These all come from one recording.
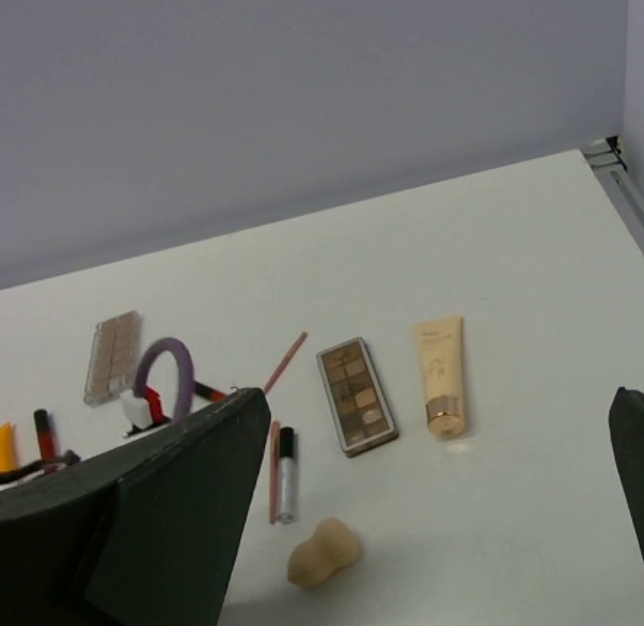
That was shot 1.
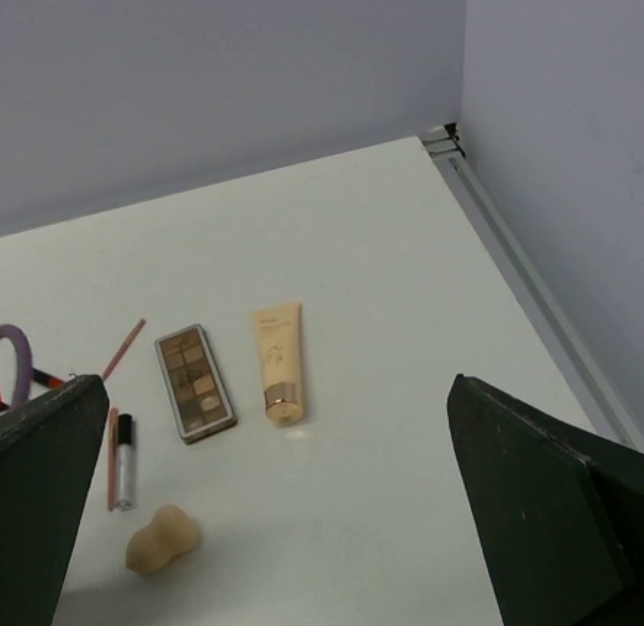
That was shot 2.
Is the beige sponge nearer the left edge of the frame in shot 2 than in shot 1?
yes
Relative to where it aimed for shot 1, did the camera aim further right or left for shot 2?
right
